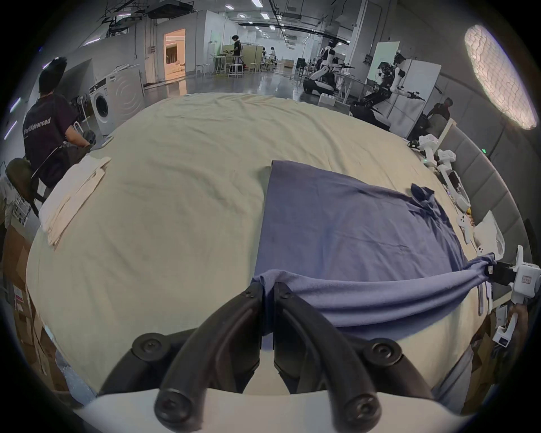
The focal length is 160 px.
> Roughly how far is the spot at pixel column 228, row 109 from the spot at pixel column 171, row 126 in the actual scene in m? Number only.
0.227
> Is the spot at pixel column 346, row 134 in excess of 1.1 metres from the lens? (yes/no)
No.
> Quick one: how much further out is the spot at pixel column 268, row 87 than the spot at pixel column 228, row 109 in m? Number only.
2.413
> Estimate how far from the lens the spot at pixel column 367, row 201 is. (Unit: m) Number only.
0.304
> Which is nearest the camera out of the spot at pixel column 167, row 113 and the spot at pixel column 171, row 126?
spot at pixel column 171, row 126
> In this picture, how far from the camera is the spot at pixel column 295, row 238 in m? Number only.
0.231
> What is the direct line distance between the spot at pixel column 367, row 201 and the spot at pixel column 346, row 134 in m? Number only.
0.362
